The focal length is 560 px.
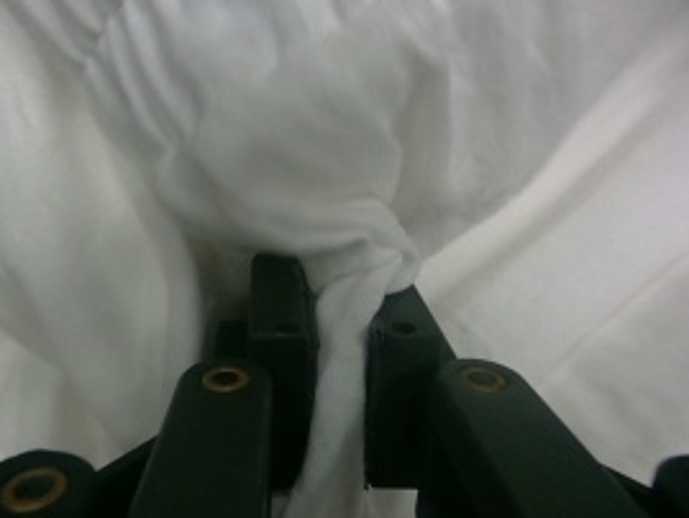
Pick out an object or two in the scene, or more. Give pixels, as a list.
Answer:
- white cloth (290, 147)

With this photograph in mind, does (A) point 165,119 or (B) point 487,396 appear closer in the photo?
(B) point 487,396

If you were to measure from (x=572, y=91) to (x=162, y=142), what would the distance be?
0.299 feet

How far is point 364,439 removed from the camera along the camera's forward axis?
8.0cm

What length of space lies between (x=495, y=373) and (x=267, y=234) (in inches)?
1.75

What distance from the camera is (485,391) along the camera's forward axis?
72 millimetres

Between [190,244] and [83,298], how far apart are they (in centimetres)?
2.2

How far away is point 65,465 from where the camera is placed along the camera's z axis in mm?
56

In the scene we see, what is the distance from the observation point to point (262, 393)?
6.8 cm

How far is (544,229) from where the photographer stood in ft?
0.399

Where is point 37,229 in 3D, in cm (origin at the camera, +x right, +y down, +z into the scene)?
(-6.0, -0.6, 10.1)

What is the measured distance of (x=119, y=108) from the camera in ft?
0.397

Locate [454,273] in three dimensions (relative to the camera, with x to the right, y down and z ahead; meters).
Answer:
(0.022, 0.003, 0.118)

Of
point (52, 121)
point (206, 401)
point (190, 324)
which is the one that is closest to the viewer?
point (206, 401)

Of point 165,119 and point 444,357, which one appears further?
point 165,119

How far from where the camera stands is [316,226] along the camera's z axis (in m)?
0.098

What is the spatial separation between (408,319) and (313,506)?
30 millimetres

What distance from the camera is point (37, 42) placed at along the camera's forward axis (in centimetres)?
13.2
